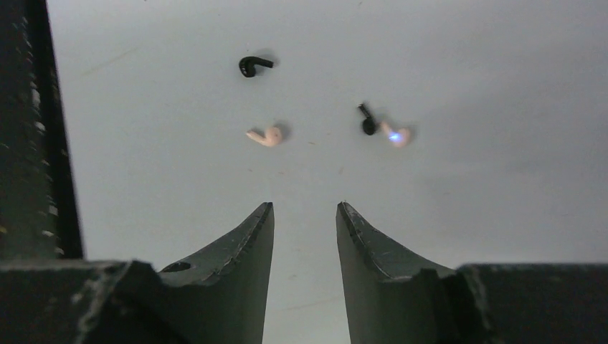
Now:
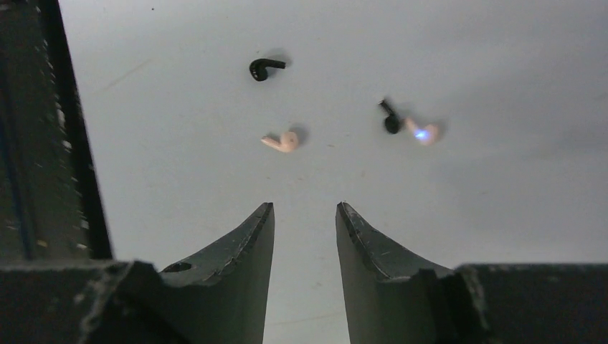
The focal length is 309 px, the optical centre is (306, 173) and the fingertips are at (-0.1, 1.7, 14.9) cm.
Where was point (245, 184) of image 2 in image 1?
[227, 175]
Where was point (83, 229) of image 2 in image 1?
[51, 215]
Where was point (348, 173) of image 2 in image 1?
[327, 169]
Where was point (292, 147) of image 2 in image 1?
[276, 142]
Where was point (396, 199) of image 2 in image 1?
[370, 195]
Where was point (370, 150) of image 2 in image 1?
[348, 149]
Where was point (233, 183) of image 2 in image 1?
[215, 174]
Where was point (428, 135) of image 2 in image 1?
[401, 137]
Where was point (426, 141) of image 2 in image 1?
[399, 143]
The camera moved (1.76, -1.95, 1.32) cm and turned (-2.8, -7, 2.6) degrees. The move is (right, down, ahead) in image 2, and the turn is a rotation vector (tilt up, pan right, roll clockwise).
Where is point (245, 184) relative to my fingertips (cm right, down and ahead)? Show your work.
In image 1: (227, 175)
Lens distortion: small
Without the rotation = (227, 175) rotated by (2.8, 7, -2.6) degrees = (266, 163)
Shift in x = 266 − 245 = 21 px
Pixels from centre = 266 − 306 = -40 px
Depth = (focal length × move right − pixels from centre × move ahead) ÷ shift = (309 × 1.76 − (-40) × 1.32) ÷ 21 = (543.84 − (-52.8)) ÷ 21 = 596.64 ÷ 21 = 28.4 cm
Right of the camera = (x − centre x) × depth ÷ focal length = (245 − 306) × 28.4 ÷ 309 = -5.6 cm
Down from the camera = (y − centre y) × depth ÷ focal length = (184 − 173) × 28.4 ÷ 309 = 1.0 cm
Offset = (right, down, depth) − fingertips = (-5.6, 1.0, 28.4) − (-0.1, 1.7, 14.9) = (-5.5, -0.7, 13.5) cm
Would the fingertips close on that exact spot? no
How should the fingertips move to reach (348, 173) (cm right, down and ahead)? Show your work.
In image 1: (327, 169)
Lens distortion: small
Without the rotation = (327, 169) rotated by (2.8, 7, -2.6) degrees = (365, 152)
Shift in y = 152 − 173 = -21 px
Pixels from centre = 152 − 173 = -21 px
Depth = (focal length × move down − pixels from centre × move ahead) ÷ shift = (309 × (-1.95) − (-21) × 1.32) ÷ (-21) = (-602.55 − (-27.72)) ÷ (-21) = -574.83 ÷ (-21) = 27.4 cm
Right of the camera = (x − centre x) × depth ÷ focal length = (348 − 306) × 27.4 ÷ 309 = 3.7 cm
Down from the camera = (y − centre y) × depth ÷ focal length = (173 − 173) × 27.4 ÷ 309 = 0.0 cm
Offset = (right, down, depth) − fingertips = (3.7, 0.0, 27.4) − (-0.1, 1.7, 14.9) = (3.8, -1.7, 12.5) cm
Would the fingertips close on that exact spot? no
